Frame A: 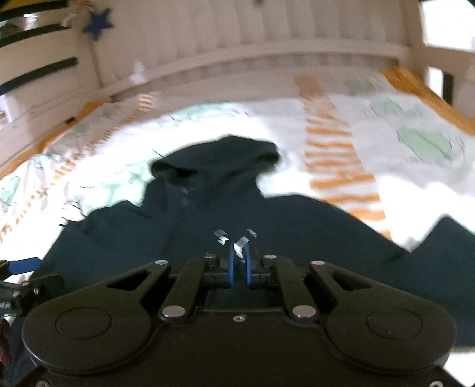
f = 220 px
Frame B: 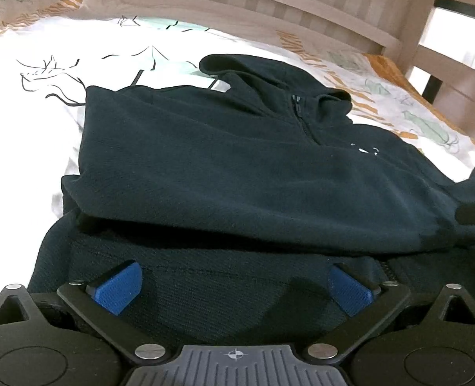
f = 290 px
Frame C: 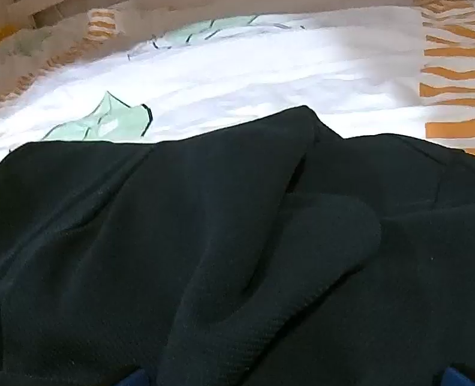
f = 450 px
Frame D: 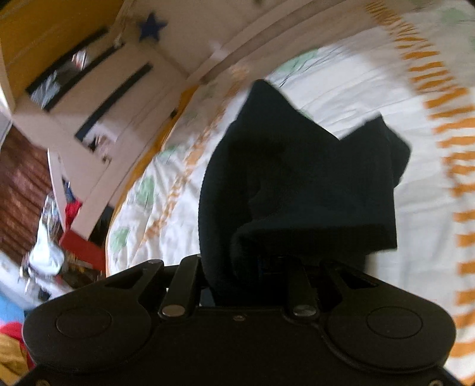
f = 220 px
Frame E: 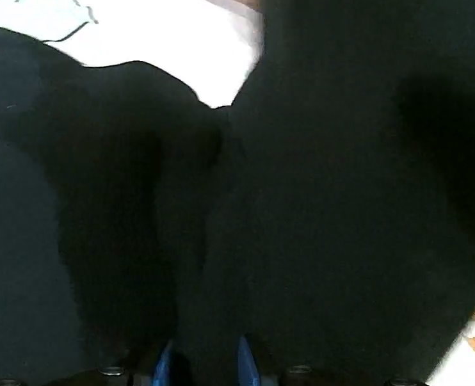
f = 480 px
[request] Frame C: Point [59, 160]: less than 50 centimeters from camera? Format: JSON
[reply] {"value": true}
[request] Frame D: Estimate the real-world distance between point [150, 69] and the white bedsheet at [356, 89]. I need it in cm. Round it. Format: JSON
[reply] {"value_cm": 134}
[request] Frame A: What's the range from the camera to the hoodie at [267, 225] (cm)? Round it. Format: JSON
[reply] {"value_cm": 25}
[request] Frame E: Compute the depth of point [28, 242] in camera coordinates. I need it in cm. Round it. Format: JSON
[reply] {"value_cm": 16}
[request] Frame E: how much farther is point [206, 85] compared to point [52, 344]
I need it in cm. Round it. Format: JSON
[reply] {"value_cm": 32}
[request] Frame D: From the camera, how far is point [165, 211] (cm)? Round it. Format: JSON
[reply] {"value_cm": 78}
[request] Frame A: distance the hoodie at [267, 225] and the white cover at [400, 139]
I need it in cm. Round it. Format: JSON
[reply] {"value_cm": 36}
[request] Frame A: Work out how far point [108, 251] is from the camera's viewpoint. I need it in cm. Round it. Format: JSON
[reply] {"value_cm": 26}
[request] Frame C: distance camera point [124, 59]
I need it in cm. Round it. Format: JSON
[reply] {"value_cm": 80}
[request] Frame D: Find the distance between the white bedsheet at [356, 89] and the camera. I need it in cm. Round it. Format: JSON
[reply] {"value_cm": 41}
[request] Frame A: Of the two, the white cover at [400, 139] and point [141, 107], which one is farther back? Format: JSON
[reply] {"value": "point [141, 107]"}
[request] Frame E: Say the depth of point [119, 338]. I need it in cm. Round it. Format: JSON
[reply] {"value_cm": 14}
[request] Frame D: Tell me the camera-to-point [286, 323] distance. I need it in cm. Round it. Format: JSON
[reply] {"value_cm": 5}
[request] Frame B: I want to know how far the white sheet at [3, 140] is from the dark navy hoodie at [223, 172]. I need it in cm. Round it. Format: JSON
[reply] {"value_cm": 18}
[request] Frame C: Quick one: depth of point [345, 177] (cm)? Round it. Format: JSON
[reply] {"value_cm": 23}
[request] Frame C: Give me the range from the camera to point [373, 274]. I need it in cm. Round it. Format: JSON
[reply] {"value_cm": 16}
